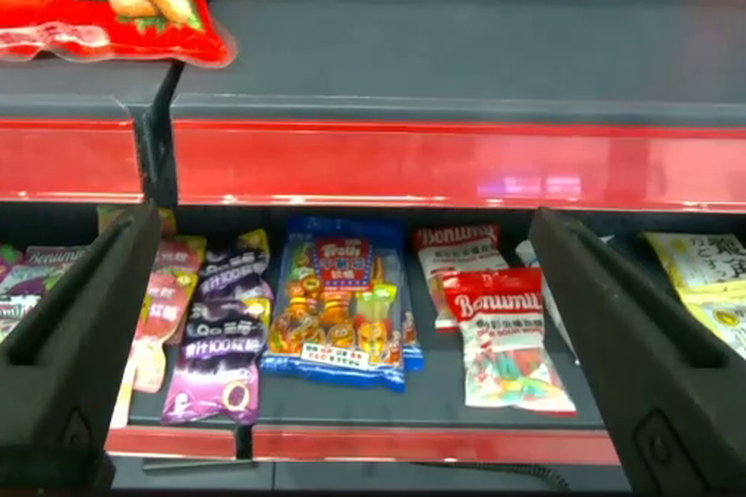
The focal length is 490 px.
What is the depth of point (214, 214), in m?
0.587
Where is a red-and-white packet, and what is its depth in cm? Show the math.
Location: (494, 296)
Endpoints: (494, 269), (520, 408)
Apparent size = sqrt((520 - 494)**2 + (408 - 269)**2) = 141 px
Real size ~ 14.4 cm
Distance from the camera = focal length * real size / apparent size = 490 * 14.4 / 141 = 50.0 cm
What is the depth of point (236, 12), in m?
0.265
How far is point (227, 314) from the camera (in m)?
0.517
